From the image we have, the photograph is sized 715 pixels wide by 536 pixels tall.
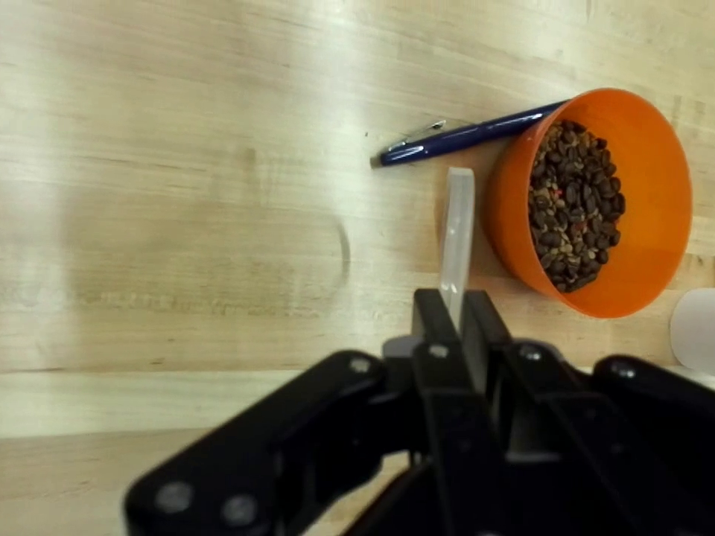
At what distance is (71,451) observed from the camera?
232 mm

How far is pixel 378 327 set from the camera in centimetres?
28.5

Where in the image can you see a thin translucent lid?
(458, 231)

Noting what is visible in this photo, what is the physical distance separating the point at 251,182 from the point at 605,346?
0.806 feet

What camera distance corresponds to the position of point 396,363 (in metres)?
0.130

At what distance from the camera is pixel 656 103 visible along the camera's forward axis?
359mm

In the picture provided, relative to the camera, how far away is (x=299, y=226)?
0.267m

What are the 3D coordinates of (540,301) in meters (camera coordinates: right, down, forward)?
(0.109, 0.020, 0.327)

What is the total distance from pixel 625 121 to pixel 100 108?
267 mm

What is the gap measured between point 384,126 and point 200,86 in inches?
3.63

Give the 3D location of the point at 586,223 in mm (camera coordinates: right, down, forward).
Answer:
(134, -26, 321)

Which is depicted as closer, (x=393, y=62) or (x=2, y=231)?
(x=2, y=231)

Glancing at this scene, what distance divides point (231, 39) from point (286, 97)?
0.035 meters

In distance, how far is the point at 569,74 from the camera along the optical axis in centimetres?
32.9

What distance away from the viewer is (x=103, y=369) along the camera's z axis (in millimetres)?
236

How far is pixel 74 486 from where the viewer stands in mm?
233

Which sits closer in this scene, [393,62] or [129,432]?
[129,432]
